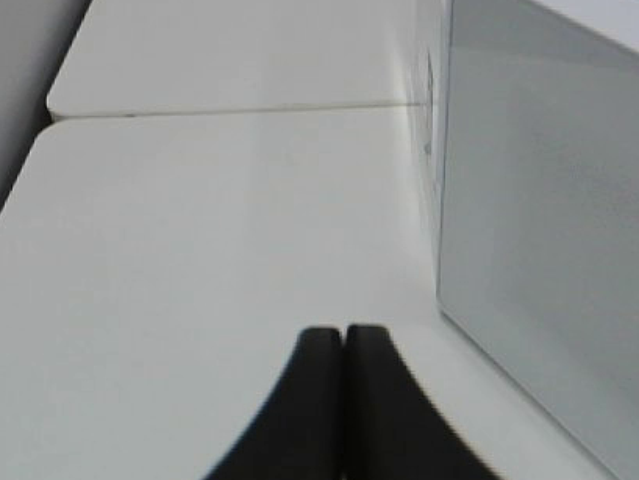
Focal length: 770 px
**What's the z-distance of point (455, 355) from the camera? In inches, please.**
19.7 inches

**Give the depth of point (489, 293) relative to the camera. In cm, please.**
45.6 centimetres

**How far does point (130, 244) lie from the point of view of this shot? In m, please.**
0.603 metres

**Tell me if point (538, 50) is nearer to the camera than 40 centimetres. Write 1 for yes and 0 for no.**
1

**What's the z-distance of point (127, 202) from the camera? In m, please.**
0.638 metres

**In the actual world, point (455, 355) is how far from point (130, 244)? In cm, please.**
26.5 centimetres

